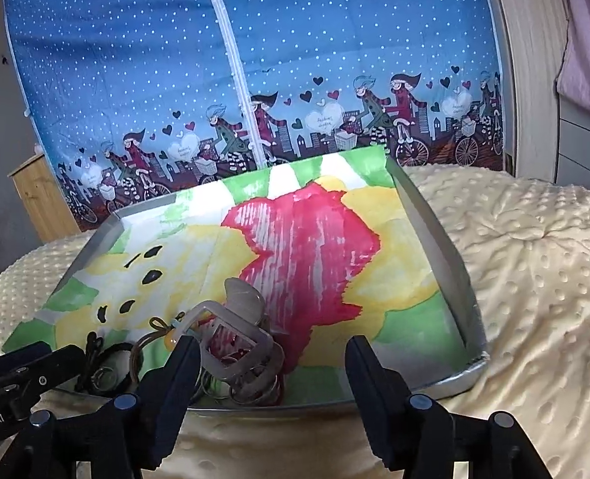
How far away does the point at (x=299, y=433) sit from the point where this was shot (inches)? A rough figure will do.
5 in.
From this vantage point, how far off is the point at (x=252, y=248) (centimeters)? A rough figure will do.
Looks like 28 cm.
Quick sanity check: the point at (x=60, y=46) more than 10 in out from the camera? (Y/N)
Y
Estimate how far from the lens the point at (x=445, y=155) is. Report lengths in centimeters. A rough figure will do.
I'd estimate 75 cm.
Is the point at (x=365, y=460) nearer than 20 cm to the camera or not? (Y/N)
Y
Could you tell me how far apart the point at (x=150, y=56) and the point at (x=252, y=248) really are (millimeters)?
Somewhere around 718 mm.
